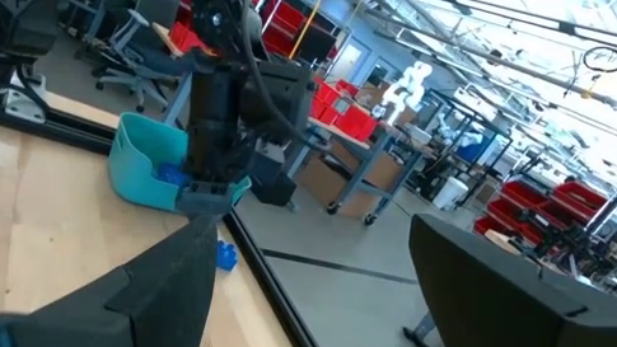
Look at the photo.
lateral offset of the blue block located at <228, 261> from the gripper fingers in m? Reply in plain English. -> It's 0.071 meters to the left.
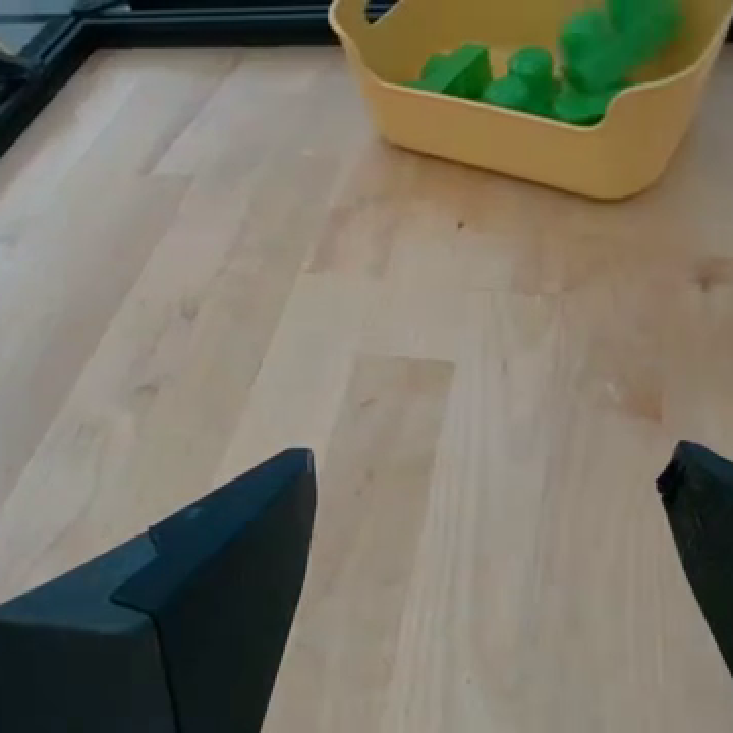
lateral offset of the yellow-orange bin located at <599, 161> from the gripper fingers in m? Reply in plain English. -> It's 0.075 meters to the right.
